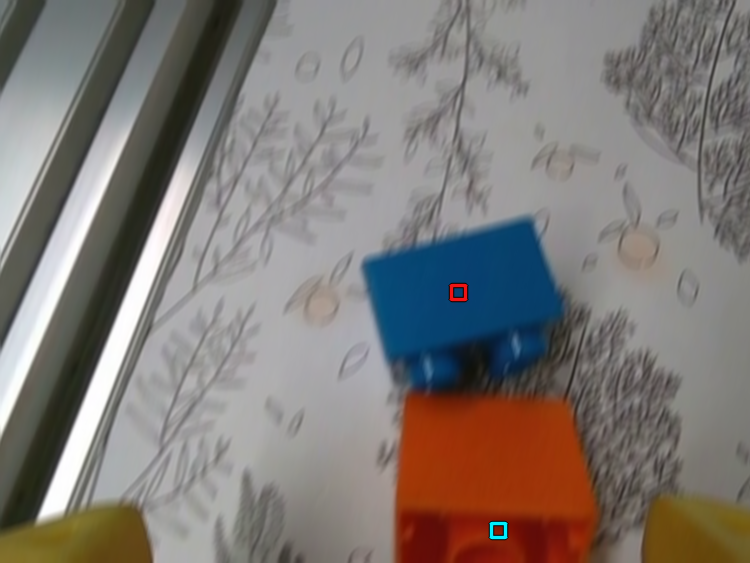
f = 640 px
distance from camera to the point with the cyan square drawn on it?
Roughly 106 mm.

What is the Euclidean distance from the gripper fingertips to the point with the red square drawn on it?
That's about 40 mm.

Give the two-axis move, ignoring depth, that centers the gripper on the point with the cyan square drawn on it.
Roughly 17 mm right and 10 mm down.

